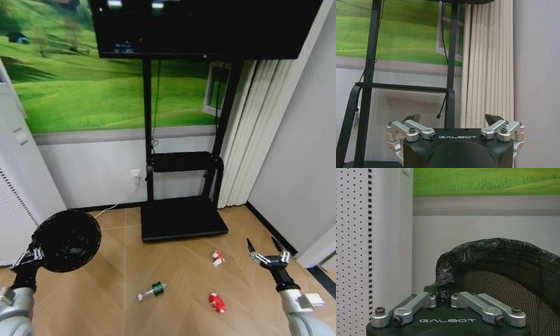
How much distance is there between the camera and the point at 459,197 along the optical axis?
2.921ft

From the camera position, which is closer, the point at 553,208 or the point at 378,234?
the point at 378,234

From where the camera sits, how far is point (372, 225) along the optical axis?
47.2cm

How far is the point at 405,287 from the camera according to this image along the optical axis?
690 millimetres

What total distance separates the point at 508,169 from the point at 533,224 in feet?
0.82

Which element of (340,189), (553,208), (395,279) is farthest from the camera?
(553,208)

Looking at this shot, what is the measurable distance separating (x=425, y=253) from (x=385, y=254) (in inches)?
17.39

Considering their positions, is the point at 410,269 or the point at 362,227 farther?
the point at 410,269

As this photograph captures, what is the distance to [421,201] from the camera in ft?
2.99

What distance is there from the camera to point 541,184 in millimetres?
845

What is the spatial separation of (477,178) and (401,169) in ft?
1.29

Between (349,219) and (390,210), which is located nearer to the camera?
(349,219)

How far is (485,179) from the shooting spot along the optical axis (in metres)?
0.87

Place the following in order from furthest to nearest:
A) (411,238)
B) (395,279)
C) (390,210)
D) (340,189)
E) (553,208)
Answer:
(553,208), (411,238), (395,279), (390,210), (340,189)

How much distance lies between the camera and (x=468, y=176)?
0.87m

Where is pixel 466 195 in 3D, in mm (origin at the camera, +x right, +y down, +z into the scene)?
(79, -245, 886)

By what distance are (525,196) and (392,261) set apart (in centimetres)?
61.9

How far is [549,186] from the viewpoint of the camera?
84.2 centimetres

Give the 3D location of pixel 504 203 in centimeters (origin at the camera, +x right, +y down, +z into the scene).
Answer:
(23.7, -20.5, 87.2)

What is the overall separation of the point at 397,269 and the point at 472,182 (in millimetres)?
515

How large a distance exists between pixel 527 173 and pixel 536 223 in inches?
8.25

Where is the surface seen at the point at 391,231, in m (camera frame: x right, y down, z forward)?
(-0.152, -0.055, 0.537)

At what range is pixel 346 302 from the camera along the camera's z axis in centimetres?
49.3
